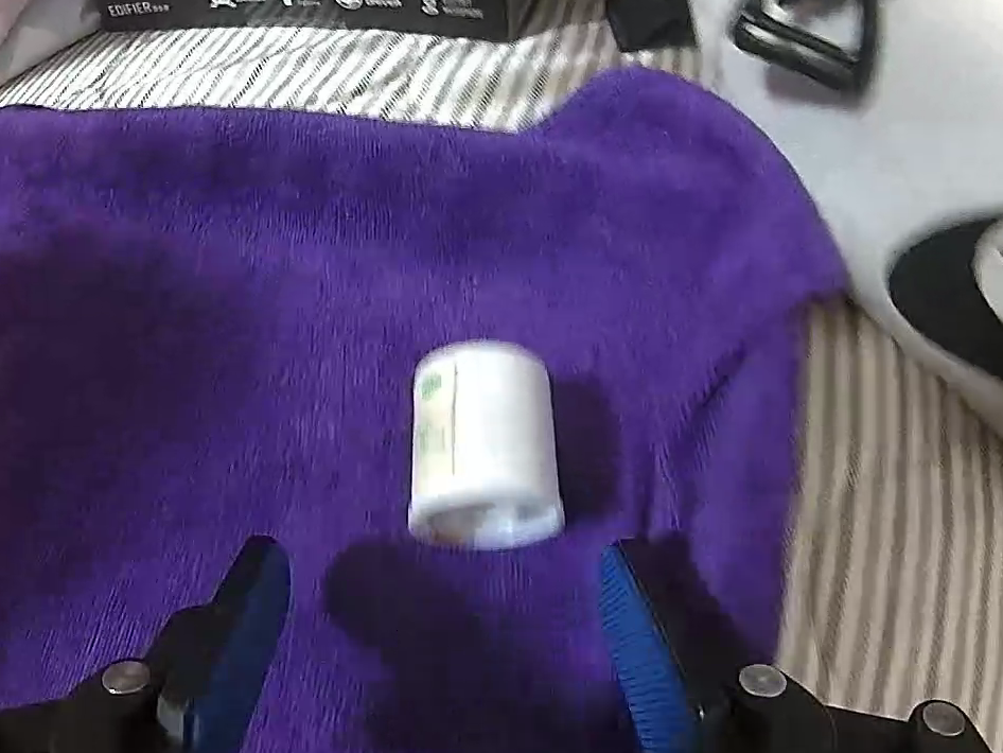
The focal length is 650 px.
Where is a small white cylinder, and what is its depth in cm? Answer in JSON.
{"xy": [487, 488], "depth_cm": 11.3}
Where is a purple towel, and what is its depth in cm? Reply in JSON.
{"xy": [193, 326], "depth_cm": 16.8}
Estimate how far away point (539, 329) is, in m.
0.15
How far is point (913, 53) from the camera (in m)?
0.09
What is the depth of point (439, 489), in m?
0.12
